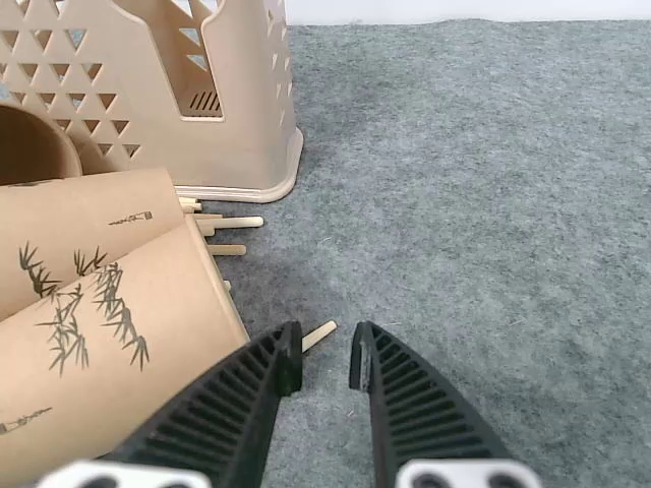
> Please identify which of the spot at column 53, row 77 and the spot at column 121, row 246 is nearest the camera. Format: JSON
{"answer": "spot at column 121, row 246"}
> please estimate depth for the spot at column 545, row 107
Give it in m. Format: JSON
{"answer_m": 0.320}
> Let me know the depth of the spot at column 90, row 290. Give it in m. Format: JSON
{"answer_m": 0.150}
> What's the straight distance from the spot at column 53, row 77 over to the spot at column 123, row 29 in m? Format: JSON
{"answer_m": 0.051}
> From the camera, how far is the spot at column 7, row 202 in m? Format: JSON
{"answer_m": 0.168}
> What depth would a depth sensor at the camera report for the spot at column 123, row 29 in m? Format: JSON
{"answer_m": 0.194}
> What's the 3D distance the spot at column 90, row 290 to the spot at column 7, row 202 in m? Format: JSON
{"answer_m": 0.054}
